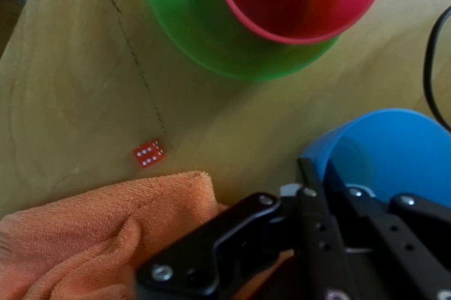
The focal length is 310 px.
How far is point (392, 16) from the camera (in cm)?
22.2
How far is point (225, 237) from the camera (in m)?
0.099
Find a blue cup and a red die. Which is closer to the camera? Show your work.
Blue cup: pixel (407, 150), depth ≈ 18.7 cm
Red die: pixel (148, 153), depth ≈ 22.0 cm
Depths: 18.7 < 22.0
Closer: blue cup
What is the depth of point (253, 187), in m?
0.245
